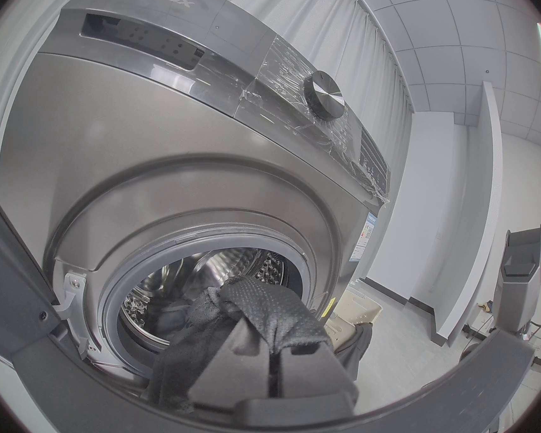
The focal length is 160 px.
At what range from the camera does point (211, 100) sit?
10.6 cm

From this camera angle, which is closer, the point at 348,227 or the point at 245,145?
the point at 245,145

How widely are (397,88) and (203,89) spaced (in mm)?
2616

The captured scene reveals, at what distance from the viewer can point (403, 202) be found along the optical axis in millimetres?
1969

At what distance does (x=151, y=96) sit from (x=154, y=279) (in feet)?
1.656

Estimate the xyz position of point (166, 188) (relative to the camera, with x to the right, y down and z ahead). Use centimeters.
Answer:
(-8.8, -2.3, 12.2)

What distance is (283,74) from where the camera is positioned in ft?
0.409

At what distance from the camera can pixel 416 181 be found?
6.108 feet

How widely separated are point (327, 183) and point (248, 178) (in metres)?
0.107

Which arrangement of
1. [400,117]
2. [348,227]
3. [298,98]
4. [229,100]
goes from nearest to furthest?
[229,100]
[298,98]
[348,227]
[400,117]

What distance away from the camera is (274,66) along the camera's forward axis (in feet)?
0.385

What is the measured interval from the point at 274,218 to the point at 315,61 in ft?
3.577

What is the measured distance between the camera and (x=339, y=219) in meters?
0.250

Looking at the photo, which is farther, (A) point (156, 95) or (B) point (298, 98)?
(B) point (298, 98)

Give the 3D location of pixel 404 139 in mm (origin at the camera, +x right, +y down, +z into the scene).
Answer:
(1953, -1081, 1800)

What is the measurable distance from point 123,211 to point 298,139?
0.588 feet

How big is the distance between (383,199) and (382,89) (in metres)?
1.777

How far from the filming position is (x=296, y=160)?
16.8 centimetres

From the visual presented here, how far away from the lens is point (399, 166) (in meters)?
1.851

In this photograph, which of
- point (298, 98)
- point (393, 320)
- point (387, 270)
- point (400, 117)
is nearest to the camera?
point (298, 98)

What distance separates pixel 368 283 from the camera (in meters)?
2.167

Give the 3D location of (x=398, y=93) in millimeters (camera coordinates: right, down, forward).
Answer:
(1709, -1591, 1448)

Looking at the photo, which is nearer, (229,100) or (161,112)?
(161,112)
